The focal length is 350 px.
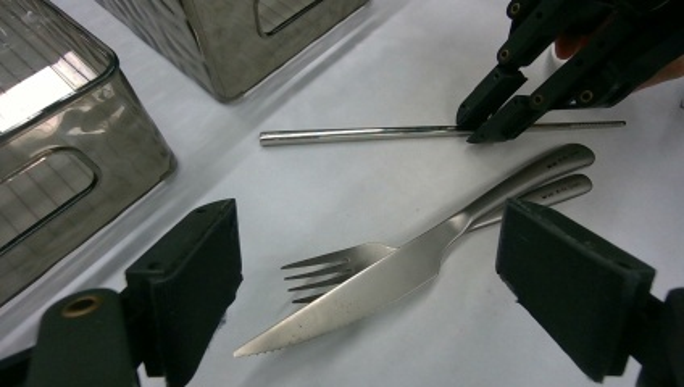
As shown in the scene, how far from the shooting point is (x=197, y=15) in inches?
6.39

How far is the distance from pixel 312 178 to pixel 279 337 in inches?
3.58

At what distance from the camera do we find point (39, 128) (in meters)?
0.122

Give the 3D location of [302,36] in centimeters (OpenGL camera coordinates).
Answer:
(-2.6, 10.4, -23.0)

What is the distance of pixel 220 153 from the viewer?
0.205 meters

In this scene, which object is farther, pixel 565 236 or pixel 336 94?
pixel 336 94

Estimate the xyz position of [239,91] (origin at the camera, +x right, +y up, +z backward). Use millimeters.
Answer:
(-64, 64, -218)

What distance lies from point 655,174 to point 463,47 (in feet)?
0.492

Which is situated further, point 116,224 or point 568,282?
point 116,224

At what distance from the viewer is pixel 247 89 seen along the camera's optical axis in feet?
0.732

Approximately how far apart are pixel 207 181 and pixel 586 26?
0.713ft

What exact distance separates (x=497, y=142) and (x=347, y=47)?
122 mm

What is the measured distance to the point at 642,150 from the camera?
228 mm

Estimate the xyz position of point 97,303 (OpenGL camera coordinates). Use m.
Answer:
(-0.043, -0.019, -0.061)

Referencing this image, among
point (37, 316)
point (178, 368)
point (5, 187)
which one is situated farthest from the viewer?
point (5, 187)

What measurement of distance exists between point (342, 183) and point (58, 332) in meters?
0.158

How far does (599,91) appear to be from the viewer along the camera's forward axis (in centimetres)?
15.6

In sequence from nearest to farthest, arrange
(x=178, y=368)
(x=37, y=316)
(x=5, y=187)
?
(x=178, y=368) < (x=37, y=316) < (x=5, y=187)

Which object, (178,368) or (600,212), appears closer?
(178,368)

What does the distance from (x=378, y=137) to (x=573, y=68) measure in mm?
105

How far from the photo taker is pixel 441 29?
0.862 feet

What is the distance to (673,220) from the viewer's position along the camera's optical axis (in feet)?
0.680

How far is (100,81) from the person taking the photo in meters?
0.129
